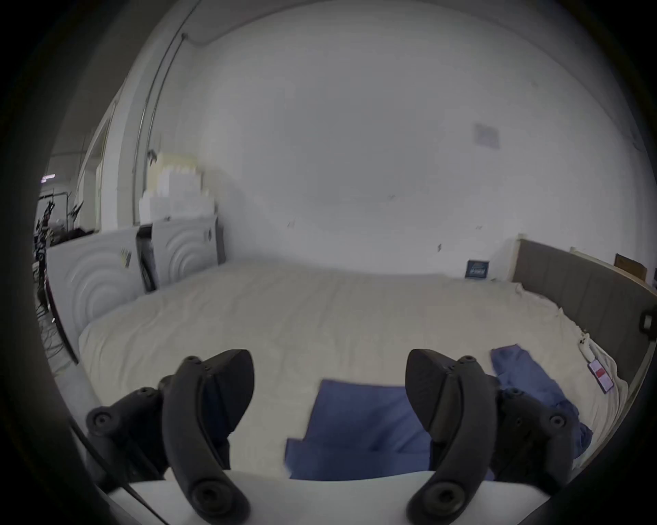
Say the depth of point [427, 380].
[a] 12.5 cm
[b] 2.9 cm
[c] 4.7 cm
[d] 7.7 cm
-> d
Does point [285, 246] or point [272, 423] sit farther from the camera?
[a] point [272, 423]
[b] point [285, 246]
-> b
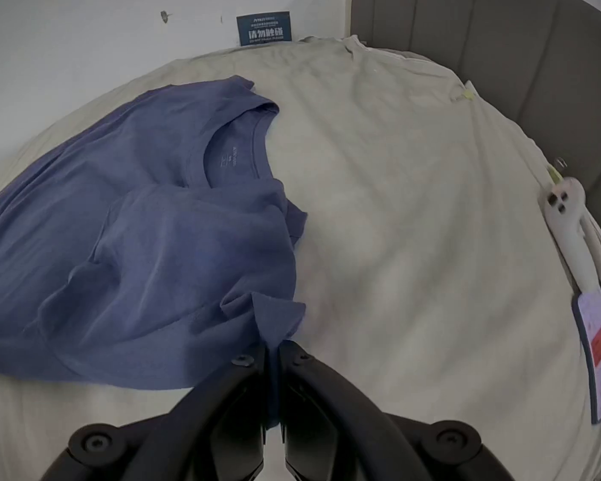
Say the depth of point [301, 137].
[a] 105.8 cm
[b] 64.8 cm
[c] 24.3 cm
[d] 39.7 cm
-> c
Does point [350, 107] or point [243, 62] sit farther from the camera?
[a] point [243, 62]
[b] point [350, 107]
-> a
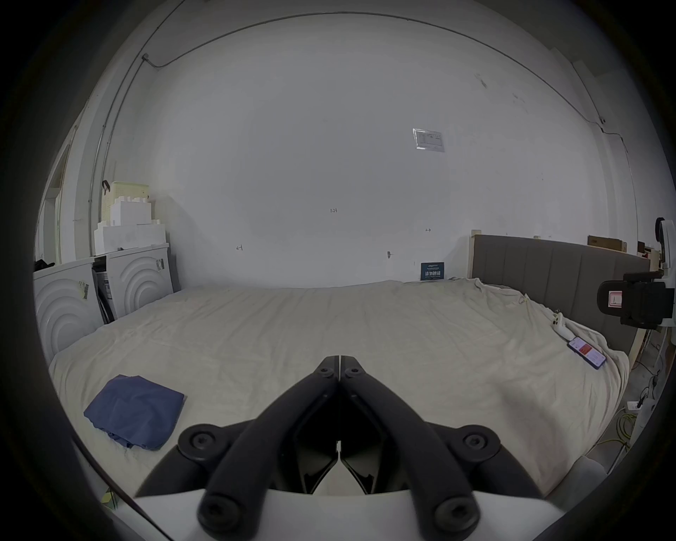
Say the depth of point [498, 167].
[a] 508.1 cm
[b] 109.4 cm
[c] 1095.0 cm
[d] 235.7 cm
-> b
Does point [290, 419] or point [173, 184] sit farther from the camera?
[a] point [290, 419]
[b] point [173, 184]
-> b
